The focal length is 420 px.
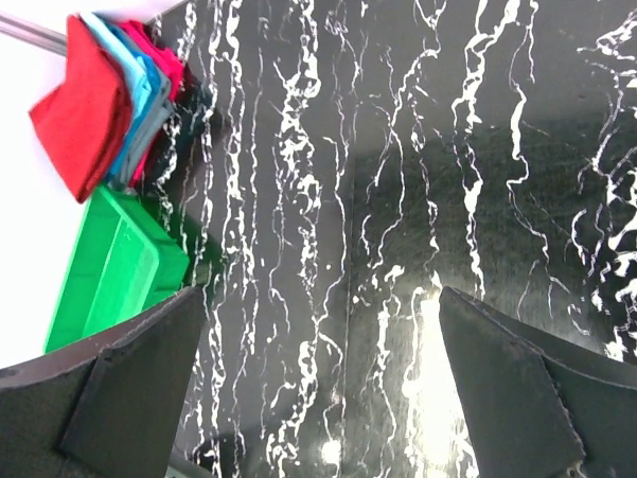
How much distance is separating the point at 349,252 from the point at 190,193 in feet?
0.99

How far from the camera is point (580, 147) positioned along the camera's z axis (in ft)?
1.03

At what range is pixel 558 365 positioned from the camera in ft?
0.26

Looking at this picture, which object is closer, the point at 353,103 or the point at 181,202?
the point at 353,103

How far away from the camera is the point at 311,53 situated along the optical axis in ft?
1.61

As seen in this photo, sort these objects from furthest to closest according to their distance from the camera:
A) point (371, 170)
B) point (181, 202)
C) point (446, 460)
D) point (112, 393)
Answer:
point (181, 202), point (371, 170), point (446, 460), point (112, 393)

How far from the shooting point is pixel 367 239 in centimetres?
42.7

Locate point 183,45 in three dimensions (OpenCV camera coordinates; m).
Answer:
(-0.214, -0.308, 0.660)

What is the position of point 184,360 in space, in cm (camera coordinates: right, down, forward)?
(-4.2, 3.9, 13.1)

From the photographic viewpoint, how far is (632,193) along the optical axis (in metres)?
0.29

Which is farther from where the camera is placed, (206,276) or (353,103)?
(206,276)

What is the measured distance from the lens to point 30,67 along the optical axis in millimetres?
756

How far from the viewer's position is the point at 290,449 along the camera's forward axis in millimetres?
474

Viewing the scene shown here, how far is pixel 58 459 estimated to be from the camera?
0.229ft

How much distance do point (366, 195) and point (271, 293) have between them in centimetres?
17.1

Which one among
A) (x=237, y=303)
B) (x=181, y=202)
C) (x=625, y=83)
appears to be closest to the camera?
(x=625, y=83)

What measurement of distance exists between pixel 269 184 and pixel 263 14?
231 millimetres

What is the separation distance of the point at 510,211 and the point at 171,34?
2.017 feet

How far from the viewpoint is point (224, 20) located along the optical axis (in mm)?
599

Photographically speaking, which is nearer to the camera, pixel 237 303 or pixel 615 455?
pixel 615 455

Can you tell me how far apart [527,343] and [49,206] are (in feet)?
2.91

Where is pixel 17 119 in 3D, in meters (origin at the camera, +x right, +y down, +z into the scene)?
(-0.538, -0.214, 0.743)

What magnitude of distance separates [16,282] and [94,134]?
1.085ft
